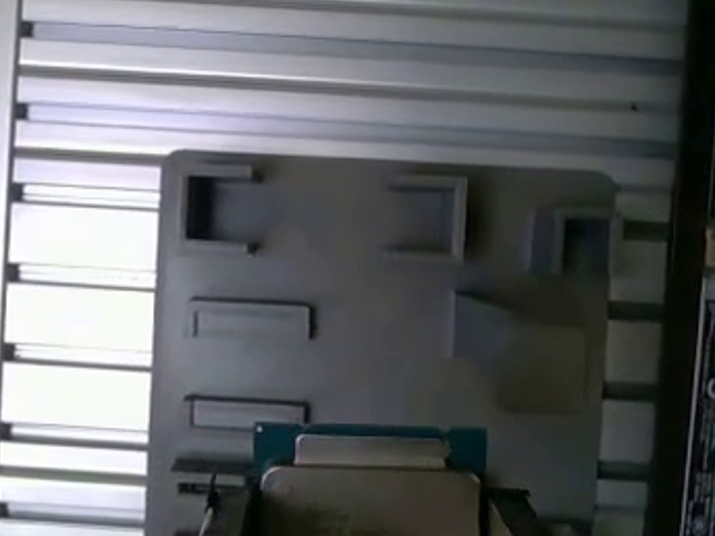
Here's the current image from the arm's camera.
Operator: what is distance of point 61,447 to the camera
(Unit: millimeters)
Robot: Depth: 398 millimeters.
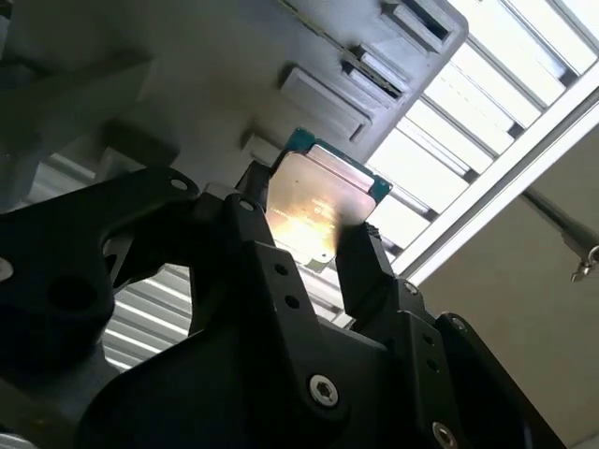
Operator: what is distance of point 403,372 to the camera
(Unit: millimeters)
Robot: Depth: 81 millimeters.
